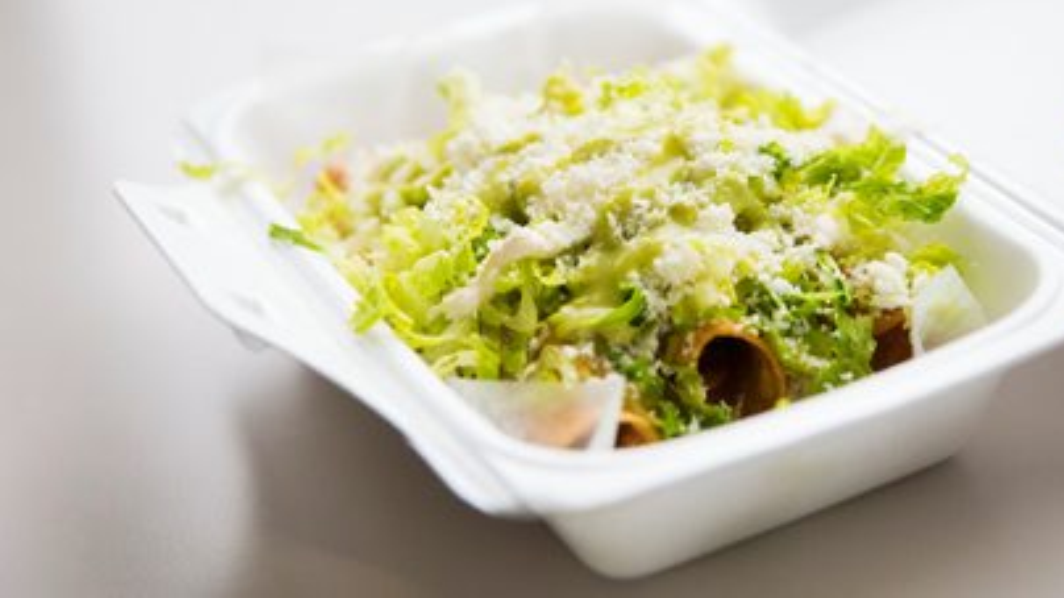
Prompt: Calculate the distance from the spot at pixel x=941, y=156 to the rolled tortilla at x=736, y=367.
(A) 0.09 m (B) 0.04 m (C) 0.06 m
Response: A

Prompt: Calculate the distance from the spot at pixel x=251, y=235 to the spot at pixel x=85, y=204.
(A) 0.06 m (B) 0.16 m (C) 0.09 m
Response: B

Prompt: Quick one: depth of the rolled tortilla at x=736, y=367?
(A) 0.67 m (B) 4.15 m (C) 1.23 m (D) 2.26 m
Response: A

Prompt: Which one's further back, the spot at pixel x=941, y=156 or the spot at pixel x=85, y=204?
(A) the spot at pixel x=85, y=204 (B) the spot at pixel x=941, y=156
Response: A

